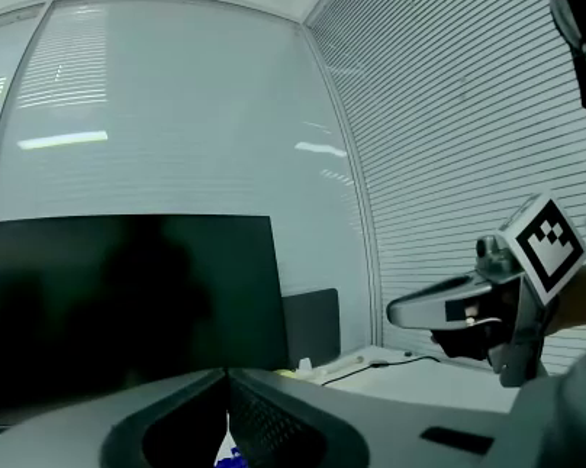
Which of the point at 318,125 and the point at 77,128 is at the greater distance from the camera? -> The point at 318,125.
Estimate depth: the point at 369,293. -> Roughly 0.896 meters.
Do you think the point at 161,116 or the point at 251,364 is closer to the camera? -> The point at 251,364.
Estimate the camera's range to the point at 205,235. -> Roughly 0.412 meters.
